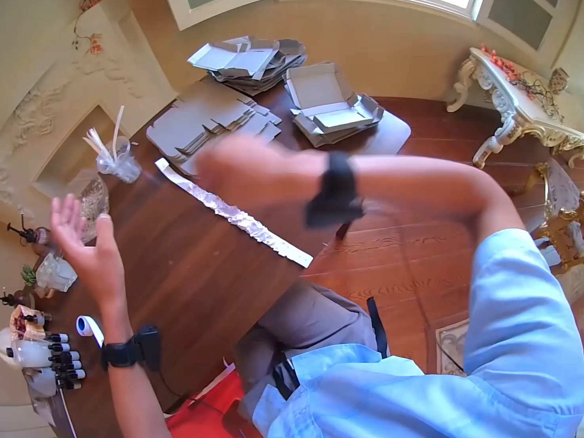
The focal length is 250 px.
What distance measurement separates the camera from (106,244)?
229 millimetres

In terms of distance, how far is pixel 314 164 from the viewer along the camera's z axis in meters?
0.25

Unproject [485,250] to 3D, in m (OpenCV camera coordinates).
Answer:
(0.190, 0.032, 0.183)

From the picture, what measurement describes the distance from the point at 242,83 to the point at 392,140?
15.48 inches

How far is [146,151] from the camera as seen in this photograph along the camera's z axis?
0.54 meters

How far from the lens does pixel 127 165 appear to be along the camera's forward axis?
0.47m

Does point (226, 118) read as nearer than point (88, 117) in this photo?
Yes

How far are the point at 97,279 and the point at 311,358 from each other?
1.293 feet

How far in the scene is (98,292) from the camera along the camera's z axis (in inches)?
8.49

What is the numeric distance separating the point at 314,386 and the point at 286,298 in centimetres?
20.3

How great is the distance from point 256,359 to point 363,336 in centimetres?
24.4

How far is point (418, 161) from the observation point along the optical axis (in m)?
0.23

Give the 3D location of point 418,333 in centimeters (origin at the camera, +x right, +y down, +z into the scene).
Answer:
(65.5, 58.8, 103.4)

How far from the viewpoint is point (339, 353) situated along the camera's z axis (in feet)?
1.38

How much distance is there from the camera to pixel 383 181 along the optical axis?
228 millimetres

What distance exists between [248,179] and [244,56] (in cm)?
52.2

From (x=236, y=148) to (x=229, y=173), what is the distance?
2.8cm

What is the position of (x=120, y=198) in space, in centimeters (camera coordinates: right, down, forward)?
(-42.7, -5.0, 49.8)

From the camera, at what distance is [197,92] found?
56.4 centimetres
